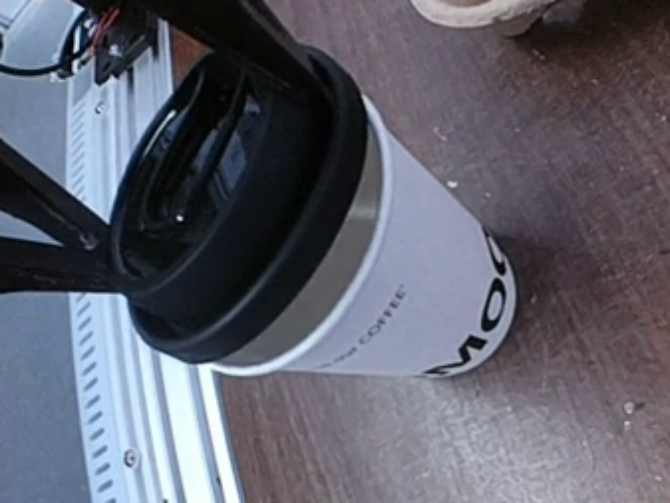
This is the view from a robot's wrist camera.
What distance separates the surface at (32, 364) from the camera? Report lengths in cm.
The camera is 47.0 cm from the surface at (32, 364).
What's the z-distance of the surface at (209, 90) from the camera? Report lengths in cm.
Approximately 17.4 cm.
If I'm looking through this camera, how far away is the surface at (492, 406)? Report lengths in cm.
It's 24.5 cm away.
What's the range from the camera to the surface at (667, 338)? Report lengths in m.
It's 0.211 m away.
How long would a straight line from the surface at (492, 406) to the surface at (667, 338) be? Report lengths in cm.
~7.1 cm
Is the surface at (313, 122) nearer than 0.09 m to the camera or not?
No.
